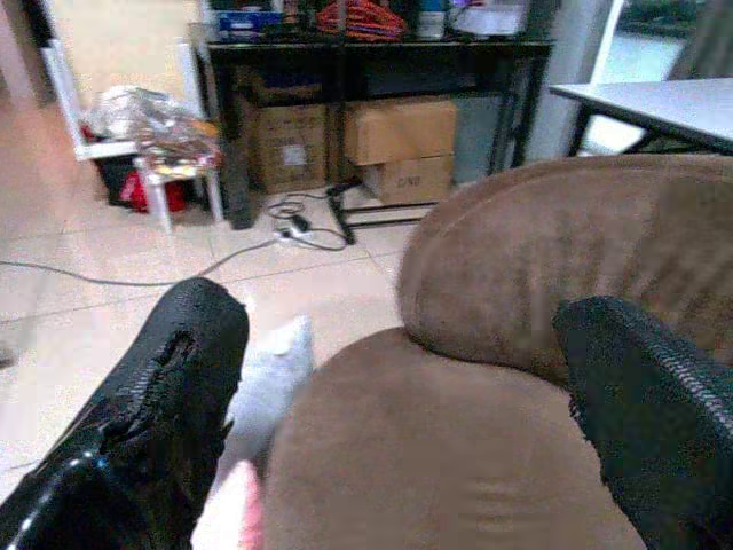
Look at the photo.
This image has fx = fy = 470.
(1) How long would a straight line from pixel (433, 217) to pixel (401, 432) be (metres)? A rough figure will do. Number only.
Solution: 0.33
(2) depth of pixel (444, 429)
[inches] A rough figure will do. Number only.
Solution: 24
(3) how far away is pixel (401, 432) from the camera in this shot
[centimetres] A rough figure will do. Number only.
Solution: 60
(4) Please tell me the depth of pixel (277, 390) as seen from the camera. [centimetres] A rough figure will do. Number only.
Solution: 72
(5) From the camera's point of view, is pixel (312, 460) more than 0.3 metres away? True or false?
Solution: true
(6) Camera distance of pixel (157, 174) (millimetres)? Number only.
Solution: 1698
